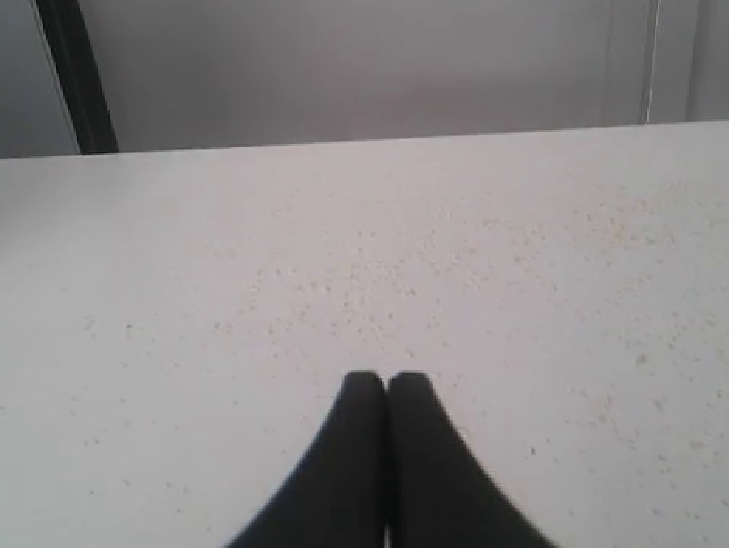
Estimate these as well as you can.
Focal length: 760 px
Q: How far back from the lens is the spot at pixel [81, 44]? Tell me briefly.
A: 93 centimeters, roughly.
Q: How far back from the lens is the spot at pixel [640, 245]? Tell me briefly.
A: 53 centimeters, roughly.
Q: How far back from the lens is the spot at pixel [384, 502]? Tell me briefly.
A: 9 centimeters, roughly.
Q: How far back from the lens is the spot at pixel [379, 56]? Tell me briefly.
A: 100 centimeters, roughly.
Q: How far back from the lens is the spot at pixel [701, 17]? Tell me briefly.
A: 100 centimeters, roughly.
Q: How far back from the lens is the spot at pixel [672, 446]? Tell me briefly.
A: 37 centimeters, roughly.
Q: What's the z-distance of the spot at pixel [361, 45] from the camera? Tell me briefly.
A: Roughly 99 centimeters.
